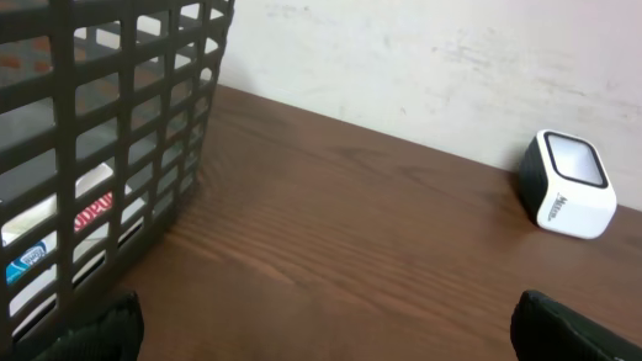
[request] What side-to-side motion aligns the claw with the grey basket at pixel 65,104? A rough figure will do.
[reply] Best guess: 100 mm left.
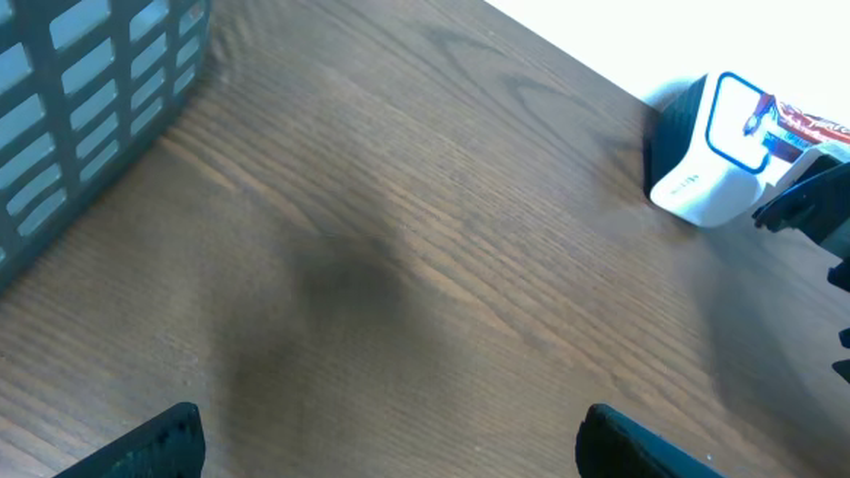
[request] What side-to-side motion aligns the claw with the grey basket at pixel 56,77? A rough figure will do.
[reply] Best guess: 113 mm left.
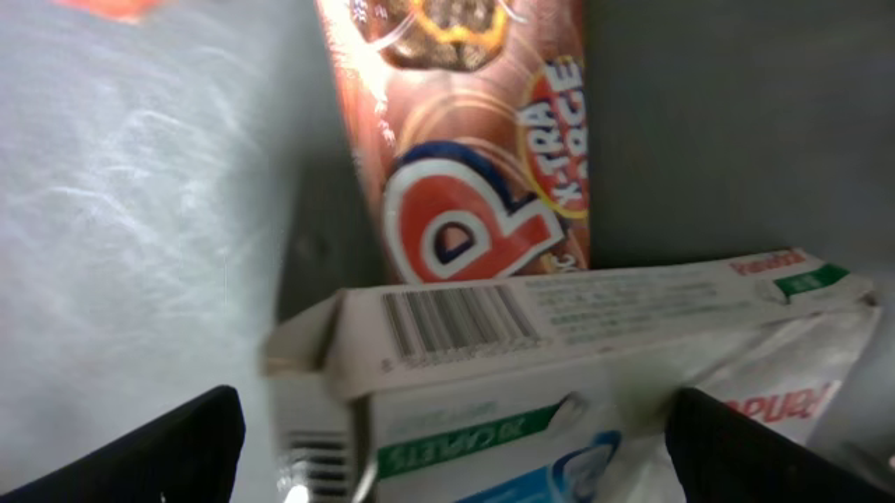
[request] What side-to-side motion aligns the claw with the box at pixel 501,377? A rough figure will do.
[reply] Best guess: 9 mm right.
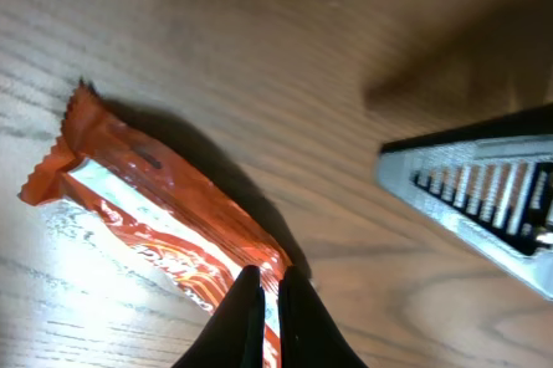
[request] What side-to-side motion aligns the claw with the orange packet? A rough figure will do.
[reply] Best guess: 59 mm left.
